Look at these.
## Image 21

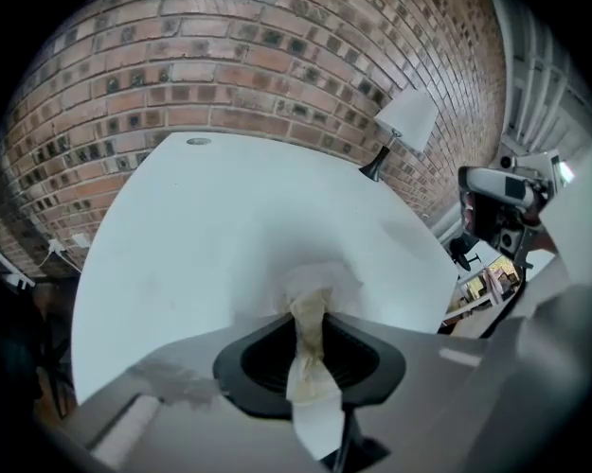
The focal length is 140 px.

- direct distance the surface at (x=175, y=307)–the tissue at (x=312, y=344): 10.8 centimeters
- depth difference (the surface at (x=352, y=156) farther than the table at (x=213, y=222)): 40.7 centimeters
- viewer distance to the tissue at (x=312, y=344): 9.2 centimeters
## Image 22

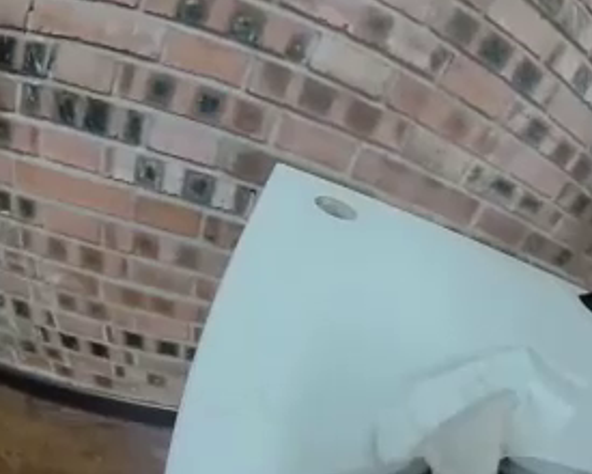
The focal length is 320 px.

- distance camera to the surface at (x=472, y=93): 42.4 centimeters
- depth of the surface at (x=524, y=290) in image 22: 42.3 centimeters
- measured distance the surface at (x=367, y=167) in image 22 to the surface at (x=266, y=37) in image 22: 22.7 centimeters
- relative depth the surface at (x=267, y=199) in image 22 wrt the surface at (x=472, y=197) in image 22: -10.4 centimeters
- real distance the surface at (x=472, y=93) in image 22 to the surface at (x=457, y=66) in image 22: 4.8 centimeters
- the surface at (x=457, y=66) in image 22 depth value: 41.0 centimeters
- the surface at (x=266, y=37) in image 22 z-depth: 43.3 centimeters
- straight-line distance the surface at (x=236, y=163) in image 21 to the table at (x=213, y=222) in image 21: 15.2 centimeters
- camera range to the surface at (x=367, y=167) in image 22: 50.1 centimeters
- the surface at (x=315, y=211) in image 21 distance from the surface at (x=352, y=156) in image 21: 50.4 centimeters
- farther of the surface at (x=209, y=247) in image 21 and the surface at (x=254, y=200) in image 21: The surface at (x=254, y=200) in image 21
